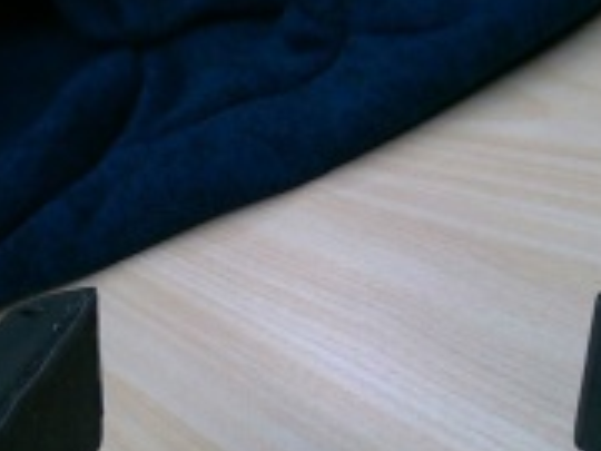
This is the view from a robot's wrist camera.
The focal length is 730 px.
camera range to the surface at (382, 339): 173mm
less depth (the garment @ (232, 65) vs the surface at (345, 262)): the surface at (345, 262)
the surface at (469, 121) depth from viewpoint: 221mm
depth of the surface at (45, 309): 88mm
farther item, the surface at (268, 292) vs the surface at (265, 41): the surface at (265, 41)
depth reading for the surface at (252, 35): 285mm
